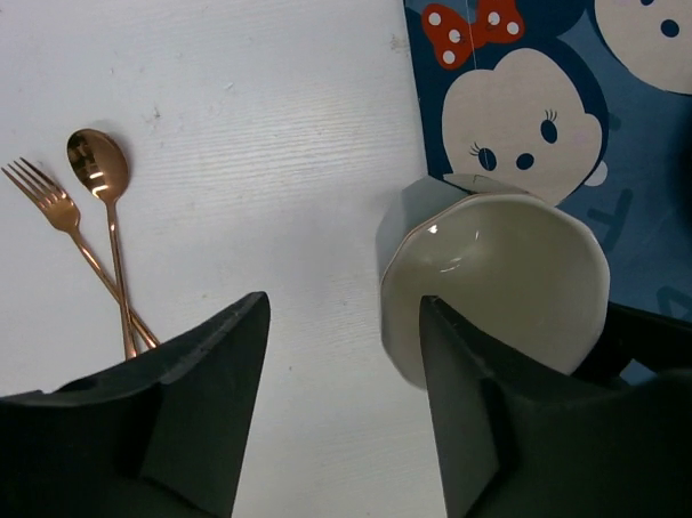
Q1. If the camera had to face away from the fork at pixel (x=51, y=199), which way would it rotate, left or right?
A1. right

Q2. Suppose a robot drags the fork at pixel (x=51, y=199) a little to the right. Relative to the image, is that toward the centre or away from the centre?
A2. toward the centre

